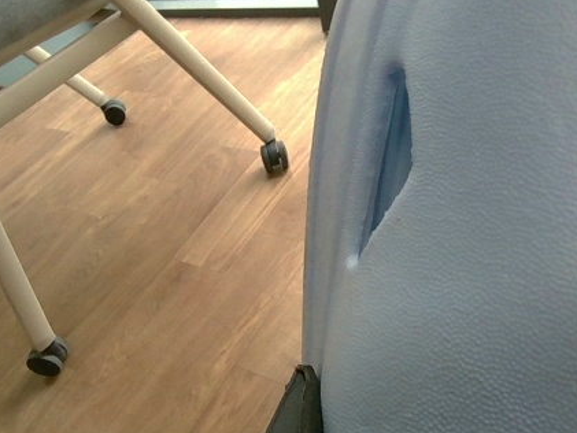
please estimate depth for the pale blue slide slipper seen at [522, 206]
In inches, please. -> approximately 2.5in
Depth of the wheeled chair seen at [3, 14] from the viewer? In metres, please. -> approximately 0.632m
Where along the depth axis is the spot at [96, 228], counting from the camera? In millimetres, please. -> approximately 1030mm
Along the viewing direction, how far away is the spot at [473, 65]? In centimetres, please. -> approximately 7.0cm
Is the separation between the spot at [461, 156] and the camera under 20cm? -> yes
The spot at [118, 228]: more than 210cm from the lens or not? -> no
